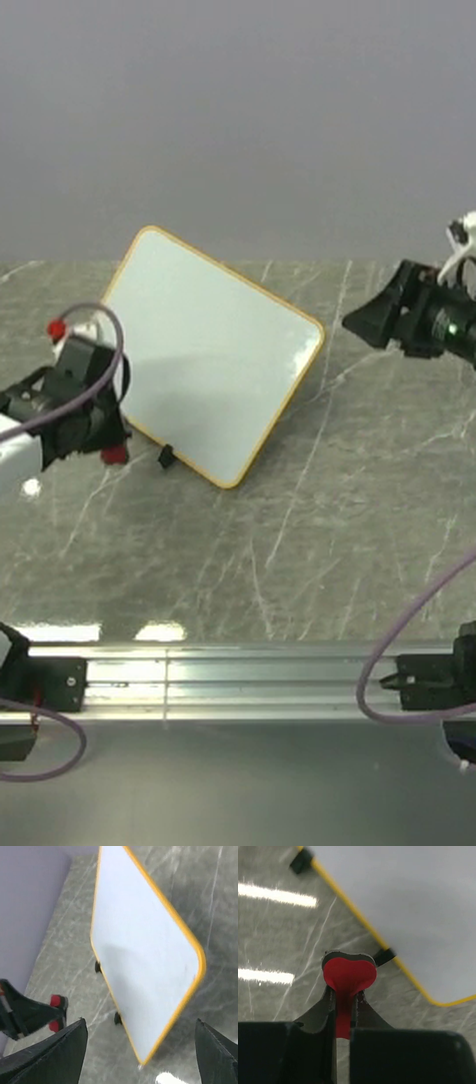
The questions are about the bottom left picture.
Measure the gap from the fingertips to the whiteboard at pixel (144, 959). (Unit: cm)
23.4

